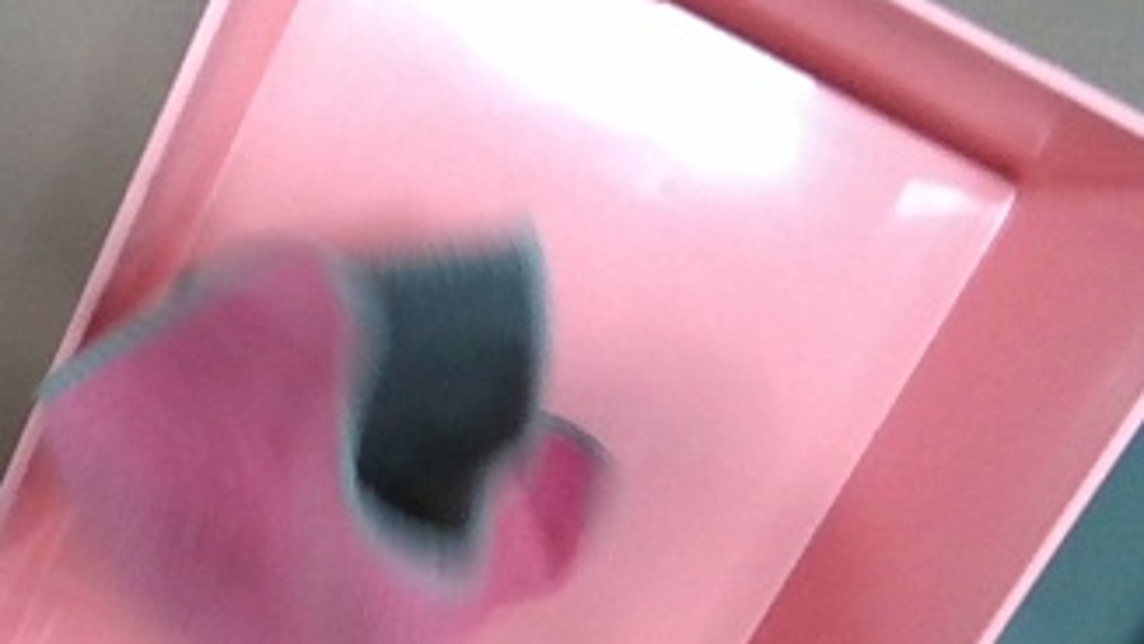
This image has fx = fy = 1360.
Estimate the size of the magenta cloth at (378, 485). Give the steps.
Physical size ≈ 11.3 cm
Edge pixels: (221, 266), (479, 624)
Size in pixels = √((479 - 221)² + (624 - 266)²) = 441 px
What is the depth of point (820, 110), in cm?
39.2
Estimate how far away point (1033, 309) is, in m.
0.370
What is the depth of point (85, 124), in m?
0.396
